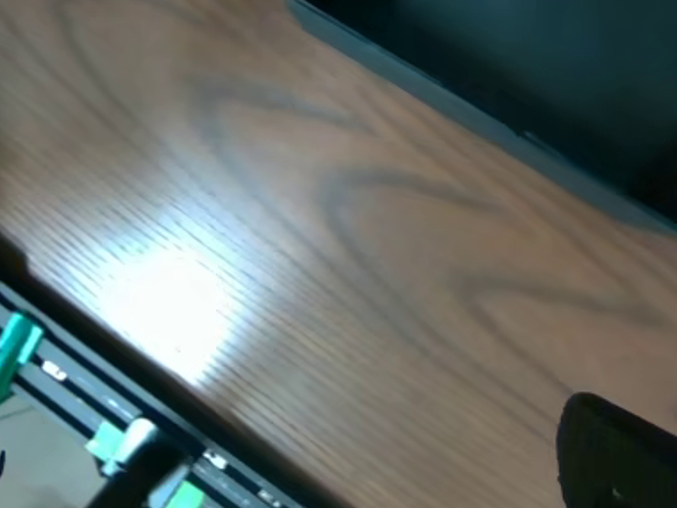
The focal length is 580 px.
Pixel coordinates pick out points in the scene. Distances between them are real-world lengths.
Query: I'd like to know the distance between the spot at pixel (242,194) and the spot at pixel (454,467). Tell me briefly.
Result: About 20.9 centimeters, straight-line.
Query: I'd like to know the distance between the spot at pixel (358,217) and the spot at pixel (517,47). Tell me briefly.
Result: About 12.6 centimeters, straight-line.
Query: I'd like to know the distance between the spot at pixel (661,177) and the spot at pixel (227,267). Tell me briefly.
Result: About 24.0 centimeters, straight-line.
Query: Give me the range from the camera to the spot at pixel (227,267). Tell me briefly.
Result: It's roughly 35.6 centimeters from the lens.
